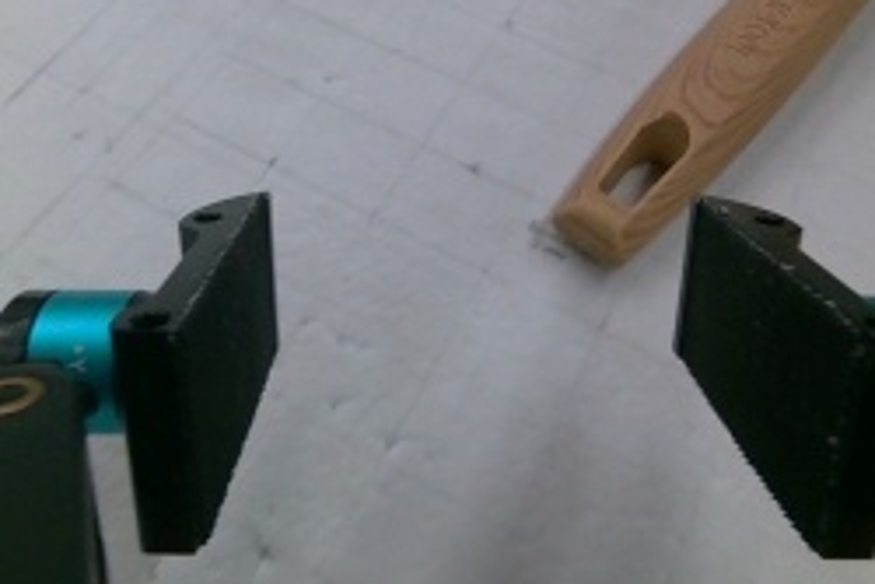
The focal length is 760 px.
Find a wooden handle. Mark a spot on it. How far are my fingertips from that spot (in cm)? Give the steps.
Where the fingertips would meet: at (471, 264), depth ≈ 11.4 cm
Wooden handle: at (757, 47), depth ≈ 15.1 cm
Forward = object depth - fingertip depth = 15.1 - 11.4 = 3.7 cm
Right of the fingertips ≈ 6.1 cm
Down from the fingertips ≈ -4.1 cm
Total distance = √(forward² + right² + down²) = √(3.7² + 6.1² + (-4.1)²) = 8.2 cm
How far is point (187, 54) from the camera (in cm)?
16.8
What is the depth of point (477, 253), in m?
0.145
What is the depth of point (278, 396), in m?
0.128
